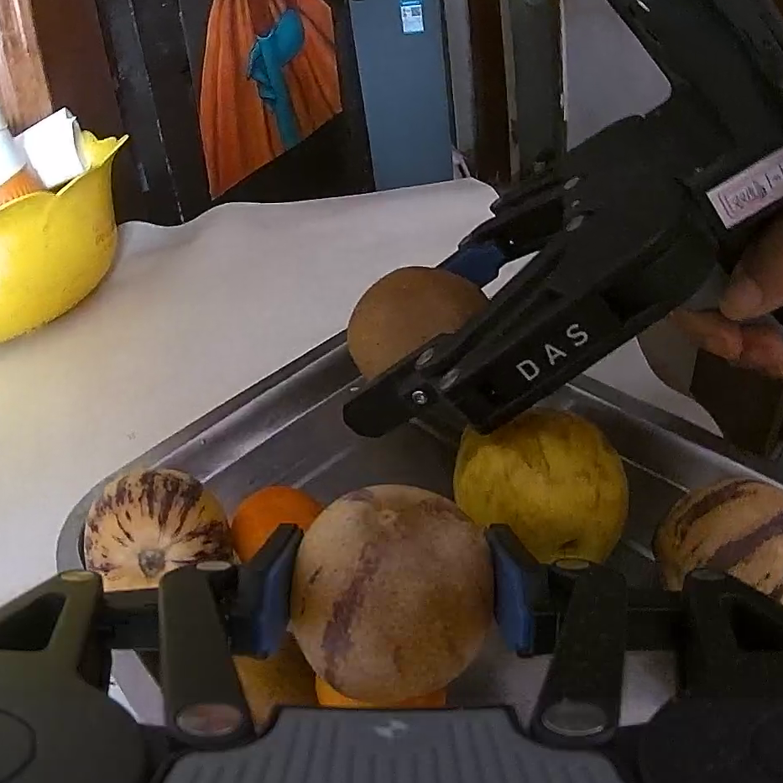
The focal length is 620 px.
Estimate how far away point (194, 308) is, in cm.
37.2
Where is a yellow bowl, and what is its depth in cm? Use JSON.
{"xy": [39, 253], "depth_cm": 33.0}
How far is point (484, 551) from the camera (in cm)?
12.6
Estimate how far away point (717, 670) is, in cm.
6.3
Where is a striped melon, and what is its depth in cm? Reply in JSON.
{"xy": [747, 530], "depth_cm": 13.7}
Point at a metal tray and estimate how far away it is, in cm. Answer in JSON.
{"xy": [258, 428], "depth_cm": 26.1}
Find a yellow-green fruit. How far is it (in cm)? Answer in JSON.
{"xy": [546, 473], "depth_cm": 16.1}
